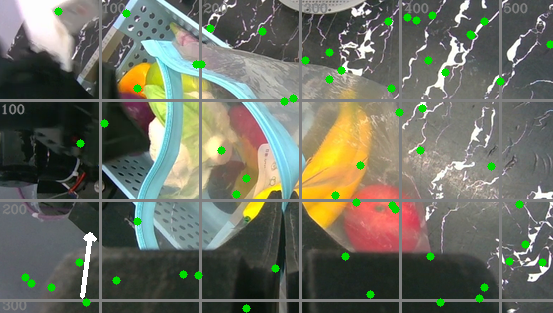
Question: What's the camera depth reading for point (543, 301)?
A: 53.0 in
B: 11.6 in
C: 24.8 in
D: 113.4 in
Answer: B

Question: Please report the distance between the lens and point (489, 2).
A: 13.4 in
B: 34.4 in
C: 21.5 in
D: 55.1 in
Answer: A

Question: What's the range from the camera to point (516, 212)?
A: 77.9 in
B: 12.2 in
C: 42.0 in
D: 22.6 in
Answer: B

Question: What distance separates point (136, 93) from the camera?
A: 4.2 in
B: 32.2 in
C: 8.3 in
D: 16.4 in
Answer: D

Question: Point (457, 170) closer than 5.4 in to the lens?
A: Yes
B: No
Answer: B

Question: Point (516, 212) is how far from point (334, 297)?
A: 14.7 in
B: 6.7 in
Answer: A

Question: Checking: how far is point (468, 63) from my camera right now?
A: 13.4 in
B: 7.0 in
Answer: A

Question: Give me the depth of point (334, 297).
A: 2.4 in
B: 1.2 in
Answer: B

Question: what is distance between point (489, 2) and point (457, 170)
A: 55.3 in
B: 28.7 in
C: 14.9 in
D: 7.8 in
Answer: D

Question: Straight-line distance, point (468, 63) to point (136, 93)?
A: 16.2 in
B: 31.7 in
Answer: A

